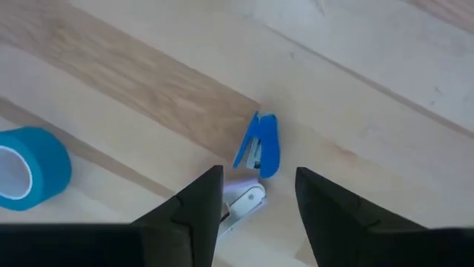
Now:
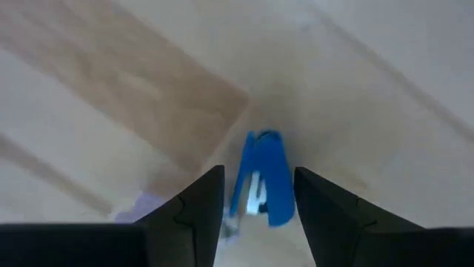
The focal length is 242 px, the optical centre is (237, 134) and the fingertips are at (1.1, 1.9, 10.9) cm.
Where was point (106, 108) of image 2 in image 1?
[167, 124]
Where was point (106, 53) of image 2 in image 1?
[165, 87]
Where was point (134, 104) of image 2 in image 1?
[186, 119]
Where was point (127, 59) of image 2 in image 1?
[180, 90]
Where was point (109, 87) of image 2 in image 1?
[169, 109]
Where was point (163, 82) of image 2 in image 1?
[204, 102]
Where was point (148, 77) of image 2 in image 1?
[194, 99]
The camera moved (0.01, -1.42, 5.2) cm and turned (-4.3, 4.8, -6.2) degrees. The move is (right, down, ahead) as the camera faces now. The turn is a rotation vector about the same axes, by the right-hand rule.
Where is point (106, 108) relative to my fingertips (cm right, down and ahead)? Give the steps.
Match in image 1: (167, 124)
Lens distortion: small
Corrected for the turn = (167, 124) rotated by (4.3, -4.8, 6.2) degrees = (146, 96)
Parallax in x = 146 - 106 = 40 px
Pixels from centre = 146 - 237 = -91 px
Depth = (focal length * move right - pixels from centre * move ahead) / parallax = (242 * 0.01 - (-91) * 5.2) / 40 = (2.42 - (-473.2)) / 40 = 475.62 / 40 = 11.9 cm
Right of the camera = (x - centre x) * depth / focal length = (106 - 237) * 11.9 / 242 = -6.4 cm
Down from the camera = (y - centre y) * depth / focal length = (108 - 134) * 11.9 / 242 = -1.3 cm
From the fingertips = (right, down, depth) - fingertips = (-6.4, -1.3, 11.9) - (1.1, 1.9, 10.9) = (-7.5, -3.2, 1.0) cm
Is that point where the fingertips would close? no
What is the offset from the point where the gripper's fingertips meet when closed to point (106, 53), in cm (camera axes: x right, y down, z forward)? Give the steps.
Match in image 1: (165, 87)
Lens distortion: small
Corrected for the turn = (165, 87) rotated by (4.3, -4.8, 6.2) degrees = (148, 57)
Parallax in x = 148 - 106 = 42 px
Pixels from centre = 148 - 237 = -89 px
Depth = (focal length * move right - pixels from centre * move ahead) / parallax = (242 * 0.01 - (-89) * 5.2) / 42 = (2.42 - (-462.8)) / 42 = 465.22 / 42 = 11.1 cm
Right of the camera = (x - centre x) * depth / focal length = (106 - 237) * 11.1 / 242 = -6.0 cm
Down from the camera = (y - centre y) * depth / focal length = (53 - 134) * 11.1 / 242 = -3.7 cm
From the fingertips = (right, down, depth) - fingertips = (-6.0, -3.7, 11.1) - (1.1, 1.9, 10.9) = (-7.1, -5.6, 0.2) cm
Is that point where the fingertips would close? no
